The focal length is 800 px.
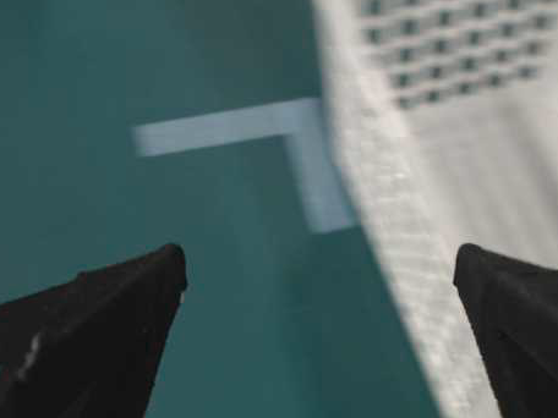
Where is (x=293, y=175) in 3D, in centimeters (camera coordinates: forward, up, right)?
(36.8, 1.6, 0.7)

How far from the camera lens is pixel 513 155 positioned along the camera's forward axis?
371 millimetres

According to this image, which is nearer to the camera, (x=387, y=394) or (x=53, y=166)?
(x=387, y=394)

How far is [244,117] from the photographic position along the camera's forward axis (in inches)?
15.10

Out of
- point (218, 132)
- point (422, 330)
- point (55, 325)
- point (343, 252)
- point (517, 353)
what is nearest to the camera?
point (55, 325)

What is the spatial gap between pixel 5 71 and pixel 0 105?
0.81 inches

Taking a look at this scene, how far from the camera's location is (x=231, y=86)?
393mm

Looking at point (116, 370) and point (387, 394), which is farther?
point (387, 394)

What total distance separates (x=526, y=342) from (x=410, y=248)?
0.512ft

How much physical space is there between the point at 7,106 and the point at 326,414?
0.211 meters

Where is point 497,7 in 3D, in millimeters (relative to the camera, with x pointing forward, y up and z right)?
(326, 82, 89)

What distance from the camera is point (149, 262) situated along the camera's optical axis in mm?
137

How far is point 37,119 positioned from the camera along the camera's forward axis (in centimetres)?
38.4

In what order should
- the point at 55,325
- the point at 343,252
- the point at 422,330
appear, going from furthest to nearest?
the point at 343,252 → the point at 422,330 → the point at 55,325

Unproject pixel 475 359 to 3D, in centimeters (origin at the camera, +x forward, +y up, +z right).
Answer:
(23.6, -4.5, 5.9)

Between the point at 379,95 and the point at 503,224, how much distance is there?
0.467 feet

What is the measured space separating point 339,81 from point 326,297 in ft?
0.307

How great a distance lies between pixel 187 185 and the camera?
1.200 ft

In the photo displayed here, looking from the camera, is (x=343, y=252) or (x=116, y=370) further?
(x=343, y=252)

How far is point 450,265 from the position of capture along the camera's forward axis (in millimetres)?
224

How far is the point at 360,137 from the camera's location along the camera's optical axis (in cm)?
29.4

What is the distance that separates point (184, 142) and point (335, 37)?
0.400 ft

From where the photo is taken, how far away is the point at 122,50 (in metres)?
0.404
